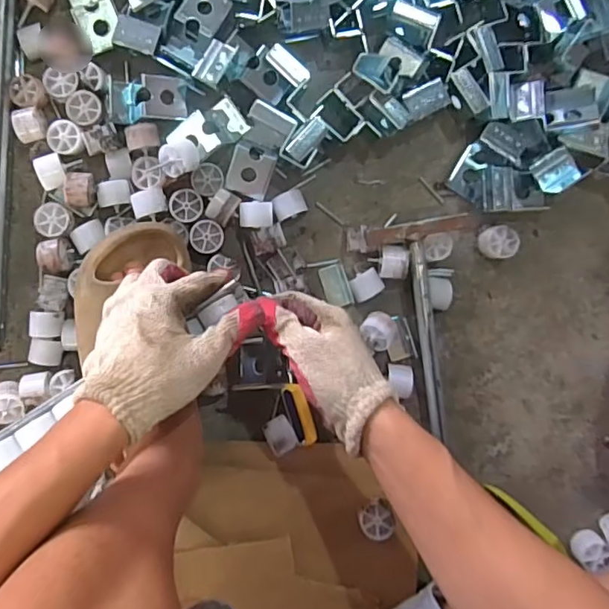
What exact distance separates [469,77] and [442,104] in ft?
0.119

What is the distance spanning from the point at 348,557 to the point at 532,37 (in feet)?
1.865

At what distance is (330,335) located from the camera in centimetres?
44.1

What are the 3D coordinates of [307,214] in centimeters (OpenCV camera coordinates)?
(0.2, -10.0, 58.8)

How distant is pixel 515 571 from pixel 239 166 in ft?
1.322

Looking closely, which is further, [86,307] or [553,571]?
[86,307]

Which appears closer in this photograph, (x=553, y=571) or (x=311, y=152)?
(x=553, y=571)

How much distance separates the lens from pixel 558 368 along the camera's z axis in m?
0.642

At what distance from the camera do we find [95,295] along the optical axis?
48.4 centimetres

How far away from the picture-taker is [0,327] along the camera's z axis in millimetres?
554

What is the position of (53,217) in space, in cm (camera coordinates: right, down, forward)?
(-25.8, -9.1, 53.2)

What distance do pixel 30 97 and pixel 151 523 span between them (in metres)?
0.422

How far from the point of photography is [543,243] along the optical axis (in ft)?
2.065

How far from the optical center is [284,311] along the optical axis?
457mm

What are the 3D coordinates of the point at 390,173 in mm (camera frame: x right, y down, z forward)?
(93, -147, 598)

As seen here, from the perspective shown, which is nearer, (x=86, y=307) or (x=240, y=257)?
(x=86, y=307)

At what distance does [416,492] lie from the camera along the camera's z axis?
41.3cm

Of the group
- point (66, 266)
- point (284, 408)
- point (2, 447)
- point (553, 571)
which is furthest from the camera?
point (284, 408)

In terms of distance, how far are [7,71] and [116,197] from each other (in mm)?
173

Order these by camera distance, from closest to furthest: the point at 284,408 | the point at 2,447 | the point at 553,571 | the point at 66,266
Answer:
the point at 553,571
the point at 2,447
the point at 66,266
the point at 284,408

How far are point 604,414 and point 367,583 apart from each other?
1.024ft

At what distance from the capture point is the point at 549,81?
575 millimetres

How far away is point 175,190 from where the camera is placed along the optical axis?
55.5 cm
